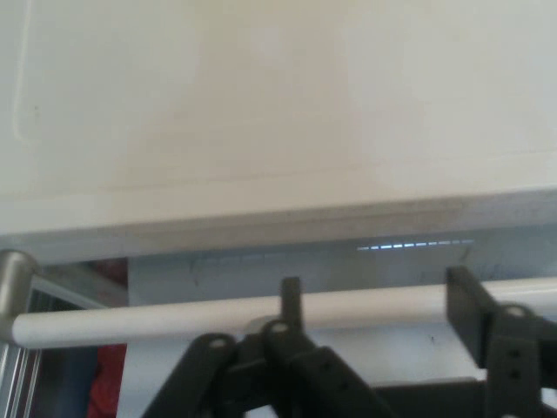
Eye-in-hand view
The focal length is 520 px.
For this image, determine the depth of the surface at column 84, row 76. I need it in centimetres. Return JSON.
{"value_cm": 31.4}
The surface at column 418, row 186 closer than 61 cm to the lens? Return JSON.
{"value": true}
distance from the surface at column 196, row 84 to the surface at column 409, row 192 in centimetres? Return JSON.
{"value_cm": 13.6}
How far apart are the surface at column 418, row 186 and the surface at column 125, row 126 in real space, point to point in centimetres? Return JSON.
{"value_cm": 16.5}
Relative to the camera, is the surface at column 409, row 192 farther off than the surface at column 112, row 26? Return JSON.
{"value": false}
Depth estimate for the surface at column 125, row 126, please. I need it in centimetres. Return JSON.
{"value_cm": 30.0}
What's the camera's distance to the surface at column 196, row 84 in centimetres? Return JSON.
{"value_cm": 30.6}
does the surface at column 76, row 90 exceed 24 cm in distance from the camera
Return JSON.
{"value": true}
